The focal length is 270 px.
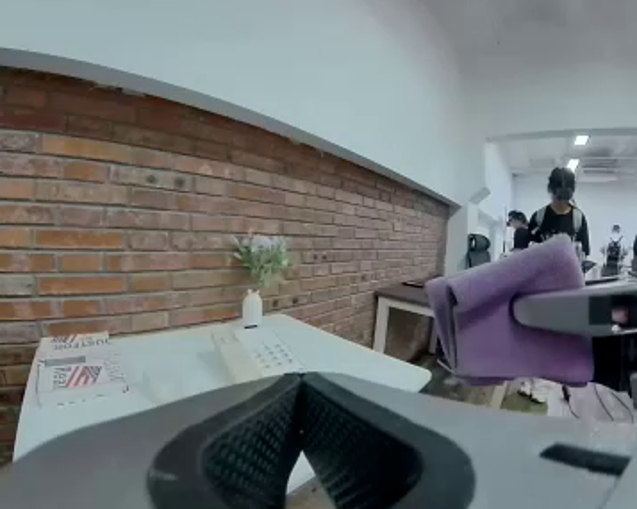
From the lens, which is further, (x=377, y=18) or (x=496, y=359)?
(x=377, y=18)

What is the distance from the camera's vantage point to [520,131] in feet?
7.040

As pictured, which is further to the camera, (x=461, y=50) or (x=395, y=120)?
(x=461, y=50)

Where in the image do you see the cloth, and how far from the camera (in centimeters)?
(502,311), 19.3 centimeters

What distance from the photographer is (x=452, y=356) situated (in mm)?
224

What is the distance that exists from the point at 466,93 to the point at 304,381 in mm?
3293

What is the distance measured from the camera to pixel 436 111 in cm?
180.5

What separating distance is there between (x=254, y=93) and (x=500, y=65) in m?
2.926

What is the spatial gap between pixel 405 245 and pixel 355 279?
62.3 cm

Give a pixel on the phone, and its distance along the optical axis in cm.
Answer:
(248, 352), 57.2 cm

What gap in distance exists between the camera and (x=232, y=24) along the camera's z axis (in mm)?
617

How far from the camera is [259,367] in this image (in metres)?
0.535

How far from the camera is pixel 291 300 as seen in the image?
1.100 meters

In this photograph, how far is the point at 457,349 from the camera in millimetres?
211

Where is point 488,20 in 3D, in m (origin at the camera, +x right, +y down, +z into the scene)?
(1.680, -2.202, 1.858)

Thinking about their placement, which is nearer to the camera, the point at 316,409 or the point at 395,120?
the point at 316,409

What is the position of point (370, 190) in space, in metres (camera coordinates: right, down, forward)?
(0.289, -0.354, 1.460)

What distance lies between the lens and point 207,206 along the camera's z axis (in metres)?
0.796

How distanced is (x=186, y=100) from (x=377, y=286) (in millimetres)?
1355
